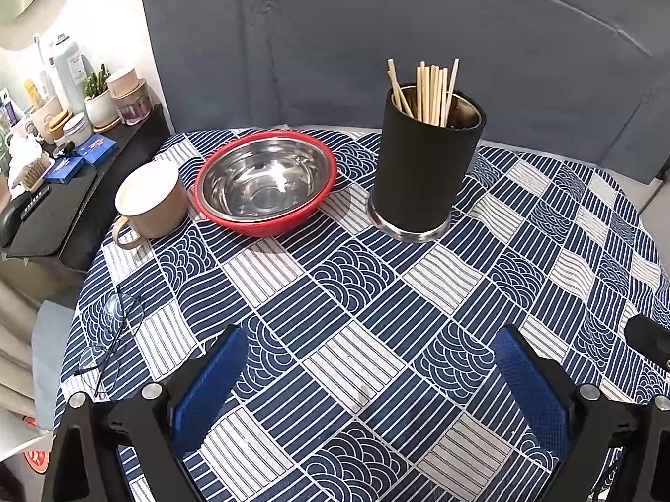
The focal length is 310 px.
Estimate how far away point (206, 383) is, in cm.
7.5
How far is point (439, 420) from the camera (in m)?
0.256
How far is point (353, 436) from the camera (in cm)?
24.2
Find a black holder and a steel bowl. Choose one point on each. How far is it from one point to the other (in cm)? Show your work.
Black holder: pixel (426, 172), depth ≈ 30.5 cm
Steel bowl: pixel (266, 179), depth ≈ 39.8 cm
Gap in the image plane ≈ 20.0 cm
Depth gap = 39.8 - 30.5 = 9.3 cm
Straight-line distance = sqrt(gap in the image plane^2 + depth gap^2) = sqrt(20.0^2 + 9.3^2) = 22.1 cm
